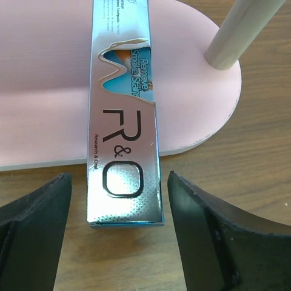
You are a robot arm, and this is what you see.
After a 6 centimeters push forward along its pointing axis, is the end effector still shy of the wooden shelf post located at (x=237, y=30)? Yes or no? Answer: yes
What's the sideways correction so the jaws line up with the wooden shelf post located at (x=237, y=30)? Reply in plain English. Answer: The arm's lateral step to align the jaws with the wooden shelf post located at (x=237, y=30) is 3.7 inches to the right.
